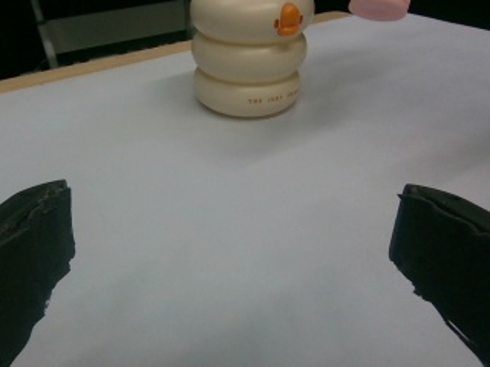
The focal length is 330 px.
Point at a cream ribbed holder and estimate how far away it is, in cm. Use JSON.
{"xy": [251, 58], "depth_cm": 26.3}
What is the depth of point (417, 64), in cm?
39.3
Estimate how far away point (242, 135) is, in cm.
28.1
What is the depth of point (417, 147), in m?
0.263
